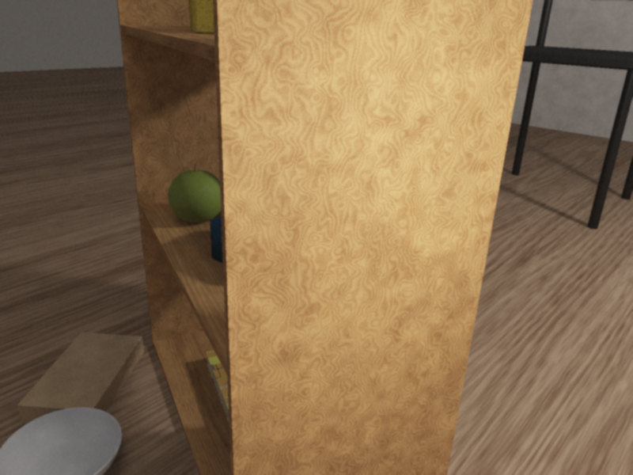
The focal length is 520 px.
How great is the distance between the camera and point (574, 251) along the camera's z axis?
1.328 m

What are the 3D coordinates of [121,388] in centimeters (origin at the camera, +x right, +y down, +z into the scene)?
(-29.5, 22.8, 78.8)

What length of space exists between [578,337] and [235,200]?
0.830 meters

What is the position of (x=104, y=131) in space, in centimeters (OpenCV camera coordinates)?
(-98.6, -49.6, 242.7)

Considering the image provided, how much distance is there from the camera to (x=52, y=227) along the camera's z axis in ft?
4.426

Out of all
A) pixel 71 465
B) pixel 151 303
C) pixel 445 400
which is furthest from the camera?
pixel 151 303

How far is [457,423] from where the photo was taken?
0.744 m

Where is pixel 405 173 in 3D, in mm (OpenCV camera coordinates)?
(73, -52, 428)

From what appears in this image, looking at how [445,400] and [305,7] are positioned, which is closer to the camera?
[305,7]

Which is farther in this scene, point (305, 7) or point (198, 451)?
point (198, 451)

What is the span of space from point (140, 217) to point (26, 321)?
349 millimetres

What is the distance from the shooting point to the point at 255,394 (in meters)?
0.443

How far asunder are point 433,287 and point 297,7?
10.97 inches

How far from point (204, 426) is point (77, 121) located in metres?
2.319

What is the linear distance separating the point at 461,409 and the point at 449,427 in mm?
199

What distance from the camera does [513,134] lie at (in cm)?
268.6

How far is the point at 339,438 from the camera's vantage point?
20.12 inches

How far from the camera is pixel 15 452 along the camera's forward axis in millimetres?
638

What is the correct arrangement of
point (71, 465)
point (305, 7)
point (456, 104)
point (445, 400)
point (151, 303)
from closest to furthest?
point (305, 7) → point (456, 104) → point (445, 400) → point (71, 465) → point (151, 303)

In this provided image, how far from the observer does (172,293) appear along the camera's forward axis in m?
0.869

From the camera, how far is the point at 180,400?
75.5 centimetres

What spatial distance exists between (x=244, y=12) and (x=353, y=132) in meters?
0.116
